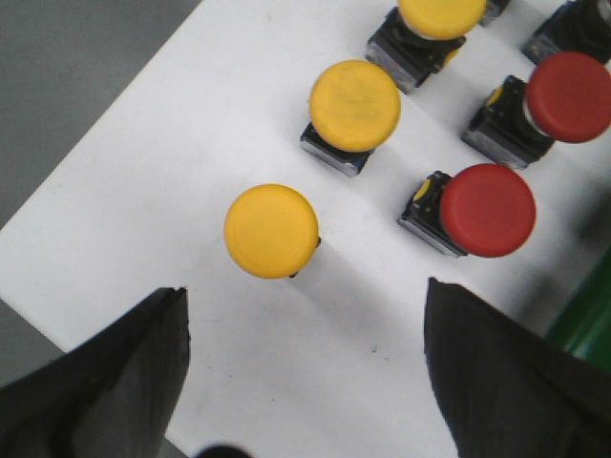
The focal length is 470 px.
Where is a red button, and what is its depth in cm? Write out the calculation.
Position in the image: (489, 212)
Edge pixels: (454, 176), (521, 243)
Apparent size = √((521 − 454)² + (243 − 176)²) = 95 px
Actual size ≈ 3.8 cm
Distance from the camera = focal length × actual size ÷ apparent size = 470 × 3.8 ÷ 95 = 18.8 cm
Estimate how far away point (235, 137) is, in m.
0.263
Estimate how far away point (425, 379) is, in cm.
25.6
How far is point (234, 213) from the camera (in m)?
0.186
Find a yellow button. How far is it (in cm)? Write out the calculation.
Position in the image: (355, 102)
Edge pixels: (354, 60), (354, 152)
Apparent size = 152 − 60 = 92 px
Actual size ≈ 3.8 cm
Distance from the camera = focal length × actual size ÷ apparent size = 470 × 3.8 ÷ 92 = 19.4 cm
